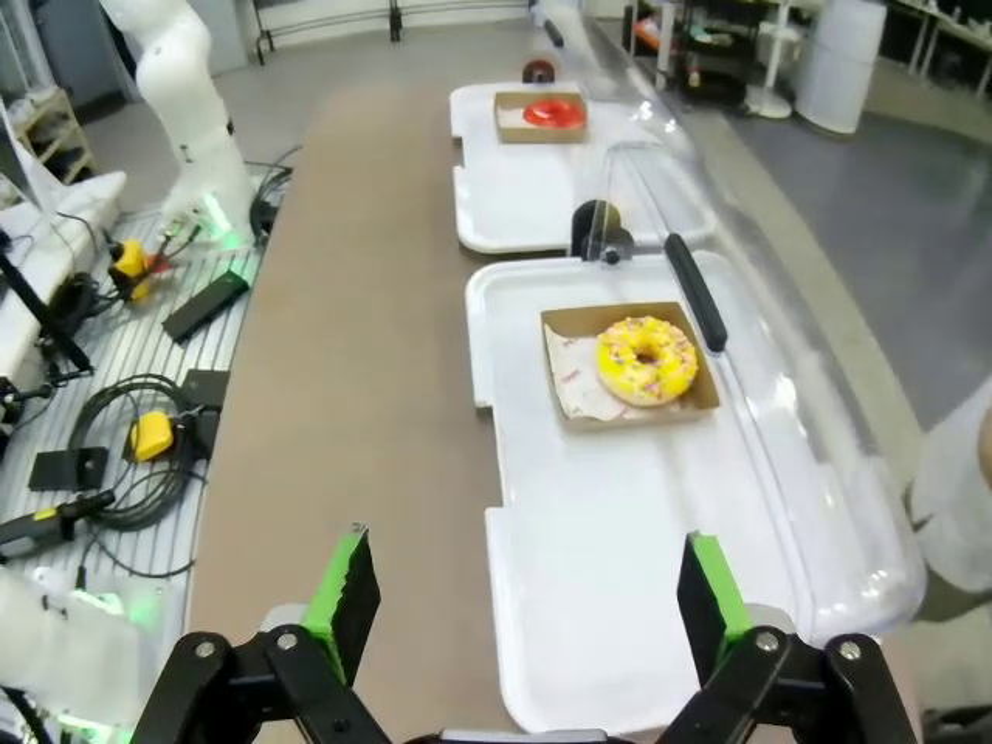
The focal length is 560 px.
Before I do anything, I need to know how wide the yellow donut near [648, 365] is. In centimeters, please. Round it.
9cm
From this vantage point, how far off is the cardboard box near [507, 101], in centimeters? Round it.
84cm
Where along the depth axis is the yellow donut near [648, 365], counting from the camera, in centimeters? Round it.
49cm
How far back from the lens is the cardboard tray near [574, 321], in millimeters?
537mm
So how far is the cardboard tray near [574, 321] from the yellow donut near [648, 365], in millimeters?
89mm
